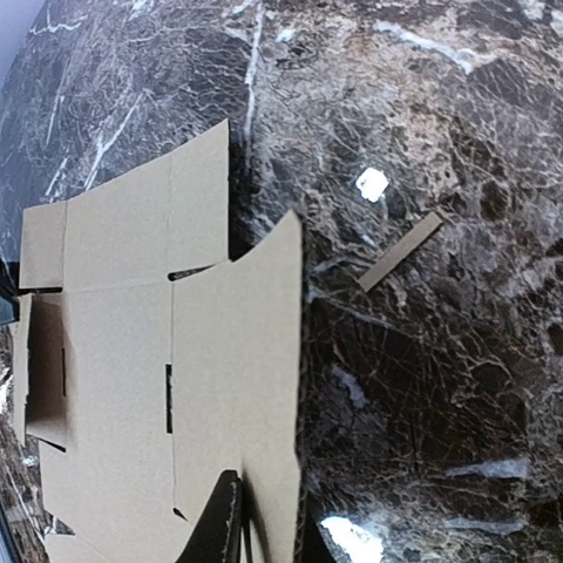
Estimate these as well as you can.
<question>How far from the camera would you say the cardboard at <164, 381> is? [cm] Roughly is fine. Answer in a sentence.</question>
<answer>In camera coordinates, the cardboard at <164, 381> has a depth of 16 centimeters.</answer>
<question>To get my fingers lined up with the cardboard at <164, 381>, which way and how far do I move sideways? [cm] Roughly is fine. Answer in a sentence.</question>
<answer>To line the gripper up with the cardboard at <164, 381>, it needs to move 4 centimeters to the left.</answer>
